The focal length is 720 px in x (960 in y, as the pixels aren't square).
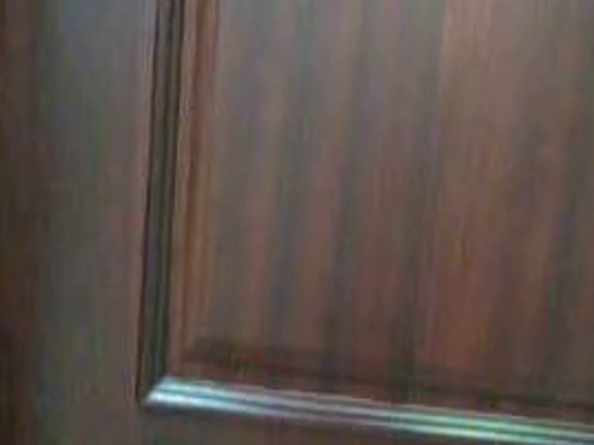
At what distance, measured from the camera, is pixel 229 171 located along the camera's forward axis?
55.0cm

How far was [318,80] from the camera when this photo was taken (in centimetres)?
54.2

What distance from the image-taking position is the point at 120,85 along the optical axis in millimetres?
555

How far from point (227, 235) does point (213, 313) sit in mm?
45

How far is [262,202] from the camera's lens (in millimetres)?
548

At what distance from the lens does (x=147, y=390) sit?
560mm

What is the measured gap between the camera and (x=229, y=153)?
550 mm

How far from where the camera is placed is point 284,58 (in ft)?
1.784

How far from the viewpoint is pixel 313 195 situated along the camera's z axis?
1.782 feet

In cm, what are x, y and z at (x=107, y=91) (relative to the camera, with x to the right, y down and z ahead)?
(-13.5, -7.0, 55.6)

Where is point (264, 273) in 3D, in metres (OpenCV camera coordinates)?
(-0.022, 0.029, 0.550)

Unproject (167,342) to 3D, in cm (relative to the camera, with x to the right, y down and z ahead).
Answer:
(-9.6, 6.8, 55.8)

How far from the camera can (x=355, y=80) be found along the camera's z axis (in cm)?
54.0
